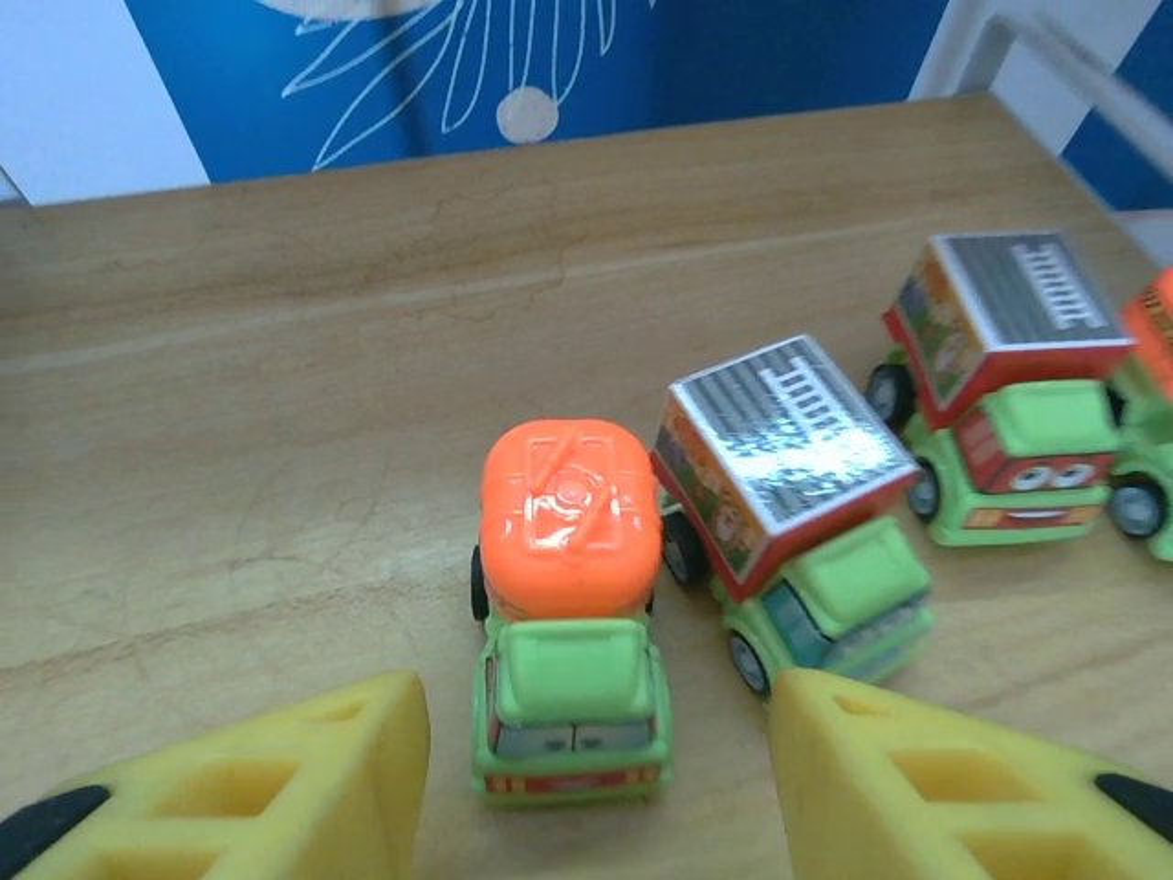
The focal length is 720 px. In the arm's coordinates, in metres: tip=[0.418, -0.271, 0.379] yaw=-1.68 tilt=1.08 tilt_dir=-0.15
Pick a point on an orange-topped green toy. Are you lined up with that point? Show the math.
Orange-topped green toy: at (572, 714)
Where the gripper would land if it went straight down: (599, 707)
Offset right in the picture ~ -0.003 m
Offset up in the picture ~ 0.000 m
Picture right, in the arm's axes = (cos(yaw), sin(yaw)) = (cos(-1.68), sin(-1.68)) = (-0.109, -0.994)
Picture up, in the arm's axes = (-sin(yaw), cos(yaw)) = (0.994, -0.109)
Move = offset right * picture right + offset up * picture up = -0.003 * (-0.109, -0.994) + 0.000 * (0.994, -0.109) = (0.000, 0.003) m
Goal = tip + move = (0.418, -0.271) + (0.000, 0.003) = (0.418, -0.268) m
Distance to move = sqrt(0.000**2 + 0.003**2) = 0.003 m
Lined up (within 0.02 m)? 0.003 < 0.02, so yes
